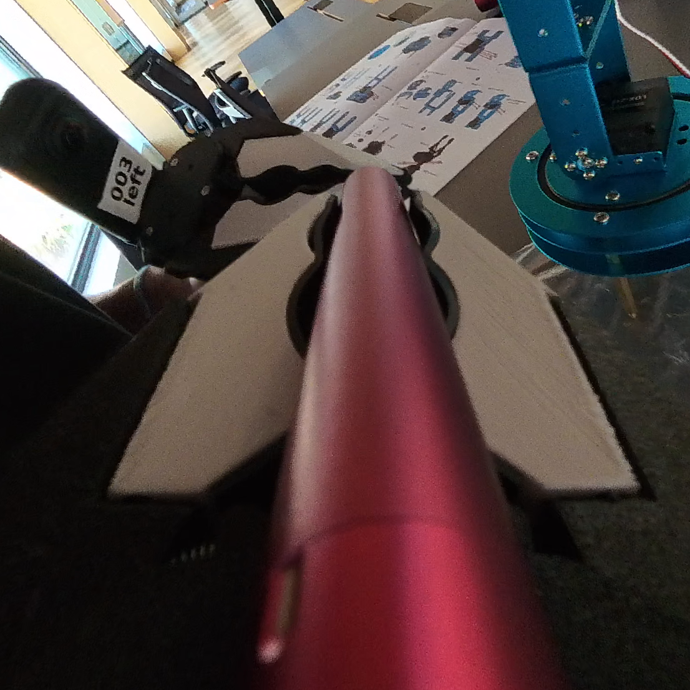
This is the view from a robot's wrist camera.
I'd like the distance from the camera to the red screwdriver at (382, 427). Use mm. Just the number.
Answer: 57
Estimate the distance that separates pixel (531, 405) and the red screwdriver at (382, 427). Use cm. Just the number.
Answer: 2.9
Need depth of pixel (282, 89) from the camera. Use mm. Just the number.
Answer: 1960
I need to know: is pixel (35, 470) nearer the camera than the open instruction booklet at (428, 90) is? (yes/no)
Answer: yes
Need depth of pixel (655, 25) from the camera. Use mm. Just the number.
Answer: 386
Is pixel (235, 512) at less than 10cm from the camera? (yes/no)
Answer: yes
